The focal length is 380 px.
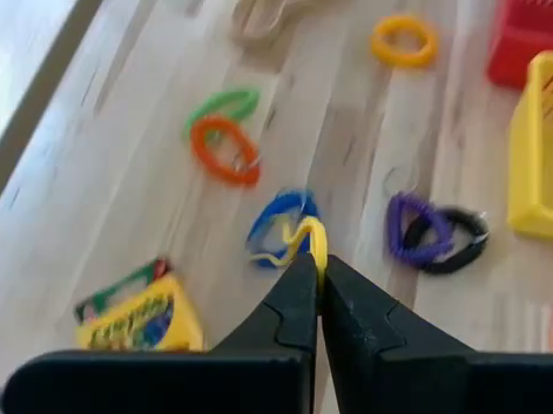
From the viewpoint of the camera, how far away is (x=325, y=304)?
90 mm

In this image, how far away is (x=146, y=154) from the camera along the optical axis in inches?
11.55

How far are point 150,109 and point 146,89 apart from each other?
0.02 m

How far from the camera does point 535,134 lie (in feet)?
0.72

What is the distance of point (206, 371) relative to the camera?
0.112ft

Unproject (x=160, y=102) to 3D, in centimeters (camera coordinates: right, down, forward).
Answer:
(-9.4, -8.5, 31.0)

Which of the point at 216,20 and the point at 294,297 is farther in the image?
the point at 216,20

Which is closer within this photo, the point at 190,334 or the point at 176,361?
the point at 176,361

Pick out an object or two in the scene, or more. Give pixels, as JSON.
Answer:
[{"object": "blue ring", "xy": [281, 226]}]

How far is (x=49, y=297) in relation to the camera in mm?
257

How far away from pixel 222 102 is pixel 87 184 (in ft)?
0.39

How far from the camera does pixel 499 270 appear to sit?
0.25 metres

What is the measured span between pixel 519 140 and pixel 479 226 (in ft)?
0.21

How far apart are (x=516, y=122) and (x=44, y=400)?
1.022 feet

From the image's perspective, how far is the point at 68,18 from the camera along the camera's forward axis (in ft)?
1.15

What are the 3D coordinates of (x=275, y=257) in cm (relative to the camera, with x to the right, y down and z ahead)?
(-0.1, 3.4, 25.7)

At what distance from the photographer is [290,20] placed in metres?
0.34

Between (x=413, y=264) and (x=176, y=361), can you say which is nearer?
(x=176, y=361)
